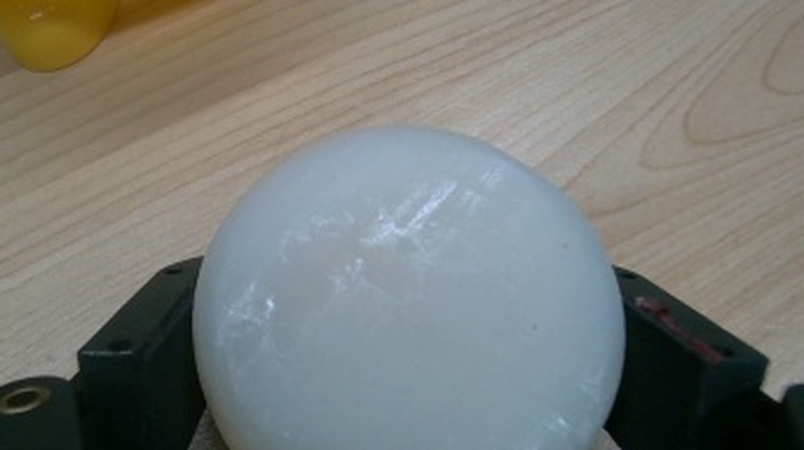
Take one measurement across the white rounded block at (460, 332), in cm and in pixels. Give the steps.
True size ≈ 6.0 cm
Endpoints: (195, 332), (622, 332)
Size in pixels = 622 − 195 = 427 px
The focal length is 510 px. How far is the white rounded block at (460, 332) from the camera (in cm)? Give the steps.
Distance from the camera = focal length × true size / size in pixels = 510 × 6.0 / 427 = 7.2 cm
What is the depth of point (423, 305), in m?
0.068
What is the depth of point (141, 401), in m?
0.066
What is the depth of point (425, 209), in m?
0.072
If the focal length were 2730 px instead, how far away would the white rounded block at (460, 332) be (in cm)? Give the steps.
Distance from the camera = focal length × true size / size in pixels = 2730 × 6.0 / 427 = 38.4 cm
